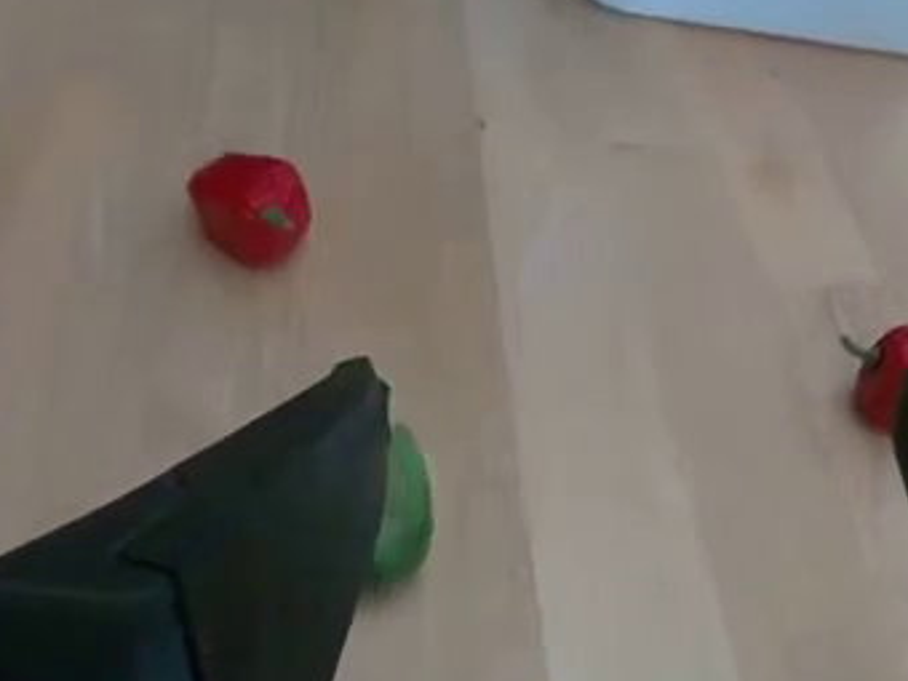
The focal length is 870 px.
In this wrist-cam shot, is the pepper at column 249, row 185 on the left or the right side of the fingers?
To center on the pepper at column 249, row 185, the arm must translate left.
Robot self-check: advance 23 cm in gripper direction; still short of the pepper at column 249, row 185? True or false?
False.
